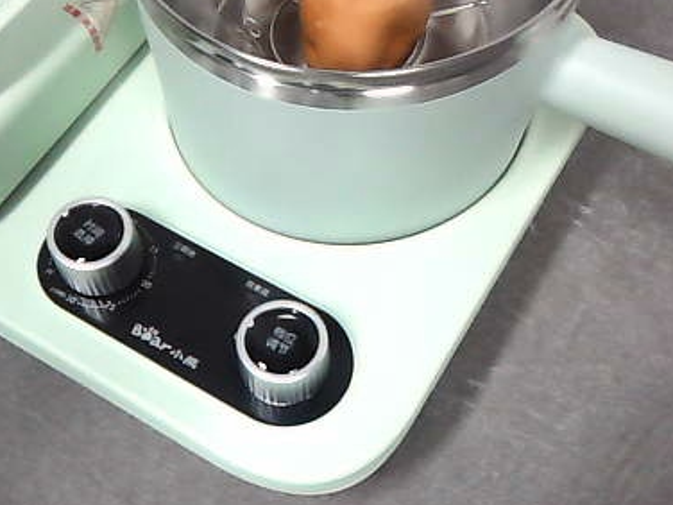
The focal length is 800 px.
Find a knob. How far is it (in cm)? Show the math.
Pixel: (281, 339)
Opposite edges: (281, 301), (281, 405)
Span in the image = 405 - 301 = 104 px
True span ≈ 3.7 cm
Depth = focal length × true span / span in the image = 800 × 3.7 / 104 = 28.5 cm
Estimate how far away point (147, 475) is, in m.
0.341
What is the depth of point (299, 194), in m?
0.292
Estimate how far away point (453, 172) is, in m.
0.290
